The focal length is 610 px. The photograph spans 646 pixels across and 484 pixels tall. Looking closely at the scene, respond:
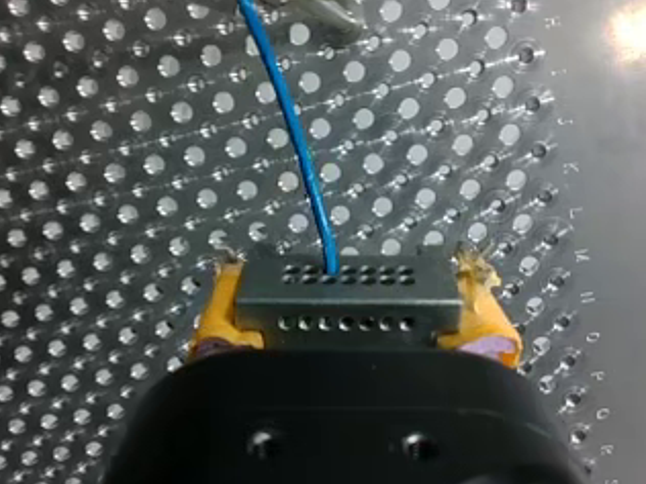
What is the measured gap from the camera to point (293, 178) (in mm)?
284

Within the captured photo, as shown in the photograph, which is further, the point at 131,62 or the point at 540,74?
the point at 131,62

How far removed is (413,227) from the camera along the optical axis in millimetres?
282

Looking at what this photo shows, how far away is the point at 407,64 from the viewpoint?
0.26 m

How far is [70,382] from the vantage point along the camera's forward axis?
33.4cm

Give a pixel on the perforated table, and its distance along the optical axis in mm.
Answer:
[68,213], 305 mm

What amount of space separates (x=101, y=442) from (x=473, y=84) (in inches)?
10.49

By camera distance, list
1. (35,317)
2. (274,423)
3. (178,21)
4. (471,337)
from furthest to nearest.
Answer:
1. (35,317)
2. (178,21)
3. (471,337)
4. (274,423)

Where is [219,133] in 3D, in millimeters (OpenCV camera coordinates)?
(-47, -50, 284)

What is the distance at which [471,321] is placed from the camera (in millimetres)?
119

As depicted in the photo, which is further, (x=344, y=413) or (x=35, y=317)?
(x=35, y=317)

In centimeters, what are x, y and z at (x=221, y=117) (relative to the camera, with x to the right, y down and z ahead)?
(-4.6, -5.7, 28.1)

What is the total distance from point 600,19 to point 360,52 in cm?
9.8

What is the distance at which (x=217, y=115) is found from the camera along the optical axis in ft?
0.92

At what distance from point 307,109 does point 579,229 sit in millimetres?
133

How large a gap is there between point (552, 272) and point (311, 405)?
226 mm

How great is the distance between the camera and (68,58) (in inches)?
11.22

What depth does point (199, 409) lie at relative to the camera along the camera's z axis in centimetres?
7.9
